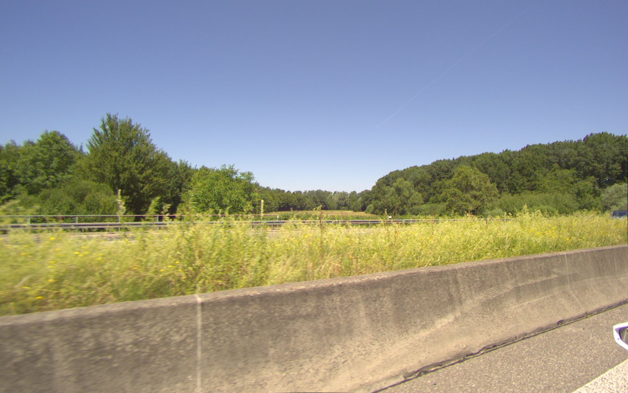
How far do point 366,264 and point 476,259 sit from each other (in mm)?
1728

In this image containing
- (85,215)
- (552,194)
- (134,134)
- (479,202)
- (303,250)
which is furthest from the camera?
(552,194)

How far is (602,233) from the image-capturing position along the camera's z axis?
606 centimetres

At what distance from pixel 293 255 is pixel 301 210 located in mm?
27400

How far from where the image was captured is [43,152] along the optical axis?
31.6m

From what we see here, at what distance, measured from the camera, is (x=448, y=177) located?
79.5 meters

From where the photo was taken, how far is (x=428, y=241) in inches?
168

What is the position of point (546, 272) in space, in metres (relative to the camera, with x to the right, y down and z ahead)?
(3.14, 0.96, 4.39)

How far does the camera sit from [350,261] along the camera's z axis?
3429mm

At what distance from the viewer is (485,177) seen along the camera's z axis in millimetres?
74017

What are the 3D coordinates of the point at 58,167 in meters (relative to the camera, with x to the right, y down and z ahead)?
(-28.51, -3.34, 35.57)

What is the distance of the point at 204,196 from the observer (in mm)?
25056

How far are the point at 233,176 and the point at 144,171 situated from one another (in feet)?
39.4

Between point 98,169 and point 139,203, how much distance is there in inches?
202

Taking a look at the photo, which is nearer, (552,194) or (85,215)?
(85,215)

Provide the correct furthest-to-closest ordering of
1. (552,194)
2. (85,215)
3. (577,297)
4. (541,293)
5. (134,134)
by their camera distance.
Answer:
(552,194) > (134,134) > (85,215) > (577,297) > (541,293)

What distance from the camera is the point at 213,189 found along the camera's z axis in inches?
1028

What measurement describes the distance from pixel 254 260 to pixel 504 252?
353 centimetres

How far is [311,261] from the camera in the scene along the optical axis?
3.36 metres

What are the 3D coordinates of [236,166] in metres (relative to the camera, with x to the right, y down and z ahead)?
(-7.18, -2.78, 28.82)

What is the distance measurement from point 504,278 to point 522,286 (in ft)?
1.37

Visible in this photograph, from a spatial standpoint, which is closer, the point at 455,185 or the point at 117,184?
the point at 117,184

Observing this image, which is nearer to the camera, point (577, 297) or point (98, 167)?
point (577, 297)
